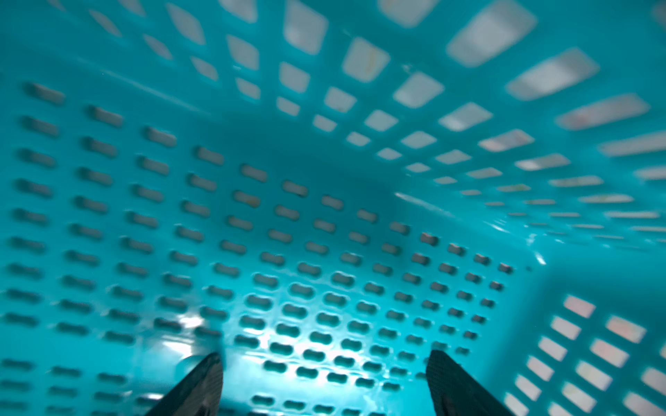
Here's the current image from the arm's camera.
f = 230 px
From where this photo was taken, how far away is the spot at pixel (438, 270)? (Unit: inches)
4.2 in
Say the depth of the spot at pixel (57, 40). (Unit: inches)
2.5 in
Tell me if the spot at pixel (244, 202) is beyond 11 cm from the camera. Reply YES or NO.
NO
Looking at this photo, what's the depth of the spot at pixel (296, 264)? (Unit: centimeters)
9.4 cm
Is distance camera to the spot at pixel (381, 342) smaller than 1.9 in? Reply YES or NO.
NO
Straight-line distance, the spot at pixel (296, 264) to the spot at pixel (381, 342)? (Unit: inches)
2.2 in
